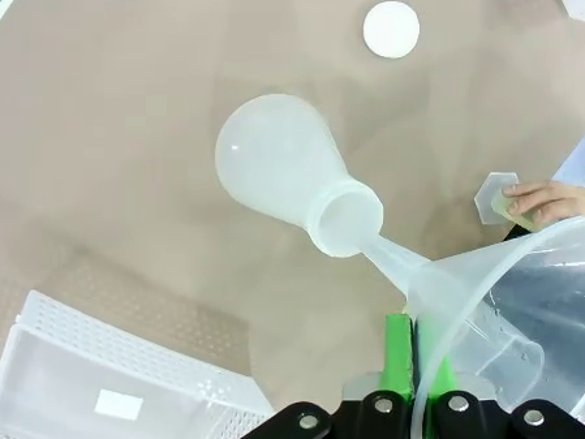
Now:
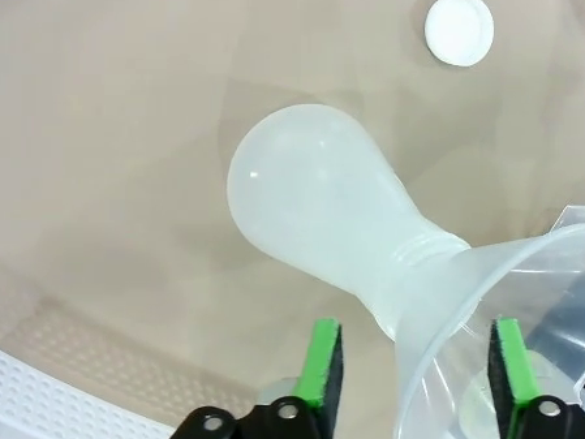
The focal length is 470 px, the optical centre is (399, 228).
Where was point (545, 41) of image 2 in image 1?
[469, 32]
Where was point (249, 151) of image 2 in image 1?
[231, 131]
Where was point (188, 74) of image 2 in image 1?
[184, 76]
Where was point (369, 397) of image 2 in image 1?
[332, 327]
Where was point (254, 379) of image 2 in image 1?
[241, 308]
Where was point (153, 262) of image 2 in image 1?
[160, 216]
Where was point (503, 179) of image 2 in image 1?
[435, 146]
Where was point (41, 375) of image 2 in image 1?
[71, 310]
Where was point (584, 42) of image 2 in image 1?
[506, 30]
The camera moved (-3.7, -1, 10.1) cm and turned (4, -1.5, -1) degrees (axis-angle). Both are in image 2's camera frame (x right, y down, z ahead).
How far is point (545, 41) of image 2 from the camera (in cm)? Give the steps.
In image 1: (469, 32)
Lens distortion: too large to triangulate
Depth by eye ≈ 36.9 cm
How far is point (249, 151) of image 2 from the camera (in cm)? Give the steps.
In image 1: (231, 131)
Lens distortion: too large to triangulate
Depth by eye ≈ 28.5 cm
